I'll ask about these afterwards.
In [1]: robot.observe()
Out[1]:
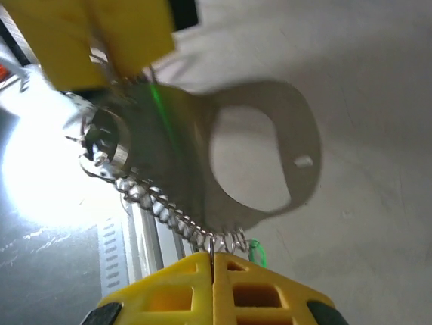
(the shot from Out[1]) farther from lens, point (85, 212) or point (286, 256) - point (85, 212)
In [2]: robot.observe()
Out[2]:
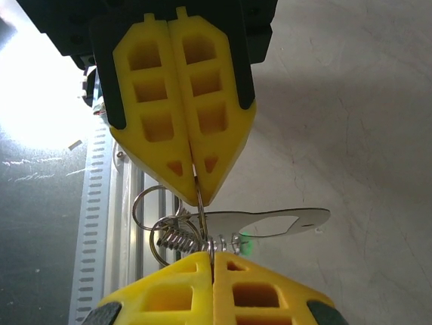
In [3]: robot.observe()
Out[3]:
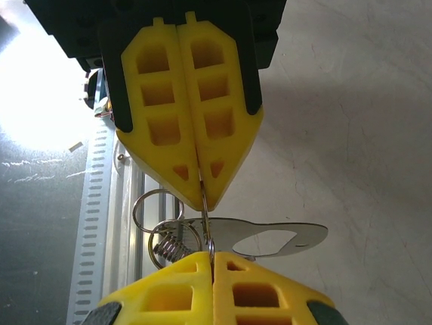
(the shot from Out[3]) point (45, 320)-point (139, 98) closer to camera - point (139, 98)
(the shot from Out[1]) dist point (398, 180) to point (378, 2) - 25.8 cm
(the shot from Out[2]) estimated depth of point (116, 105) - 9.6 cm
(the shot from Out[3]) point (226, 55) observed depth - 10.0 cm
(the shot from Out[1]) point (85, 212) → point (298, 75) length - 35.8 cm
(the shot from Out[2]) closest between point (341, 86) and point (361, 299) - point (361, 299)
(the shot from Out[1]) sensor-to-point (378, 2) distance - 40.3 cm
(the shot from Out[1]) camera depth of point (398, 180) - 30.2 cm
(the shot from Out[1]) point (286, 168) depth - 34.9 cm
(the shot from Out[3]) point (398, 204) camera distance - 35.2 cm
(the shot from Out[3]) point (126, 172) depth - 40.8 cm
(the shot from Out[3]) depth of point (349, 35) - 45.6 cm
